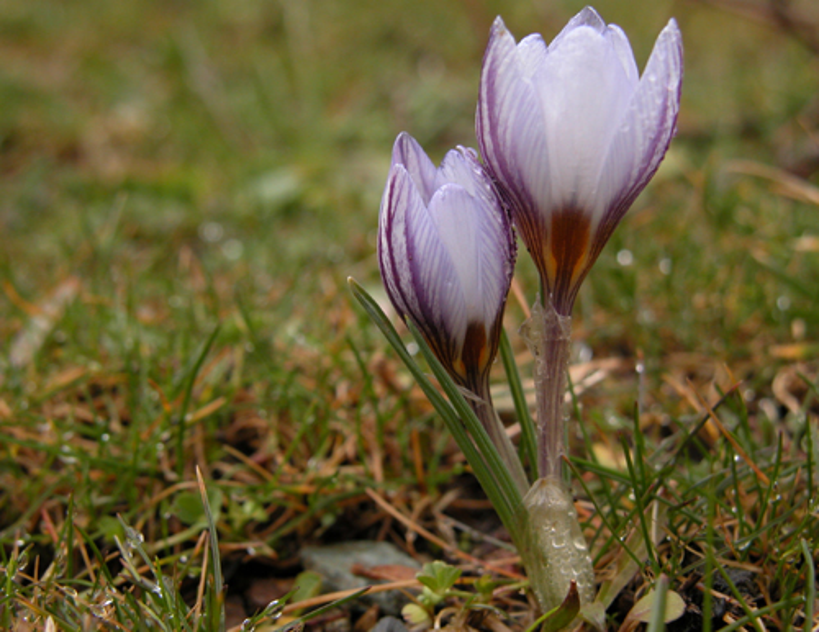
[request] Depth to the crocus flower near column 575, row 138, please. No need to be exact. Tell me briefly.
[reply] Estimated at 13 cm.
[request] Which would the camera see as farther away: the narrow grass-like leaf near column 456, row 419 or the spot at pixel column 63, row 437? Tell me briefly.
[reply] The spot at pixel column 63, row 437 is further away.
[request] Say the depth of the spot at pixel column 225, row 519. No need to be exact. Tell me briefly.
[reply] I'd estimate 17 cm.
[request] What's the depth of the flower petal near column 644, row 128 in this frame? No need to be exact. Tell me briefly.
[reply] 13 cm or so.
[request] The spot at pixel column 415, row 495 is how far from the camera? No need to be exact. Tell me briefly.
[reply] Maybe 18 cm.
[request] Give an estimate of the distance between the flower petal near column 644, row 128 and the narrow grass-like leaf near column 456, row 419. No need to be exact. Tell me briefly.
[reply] Just about 4 cm.
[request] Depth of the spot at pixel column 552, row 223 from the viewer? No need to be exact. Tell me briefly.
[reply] 13 cm, roughly.
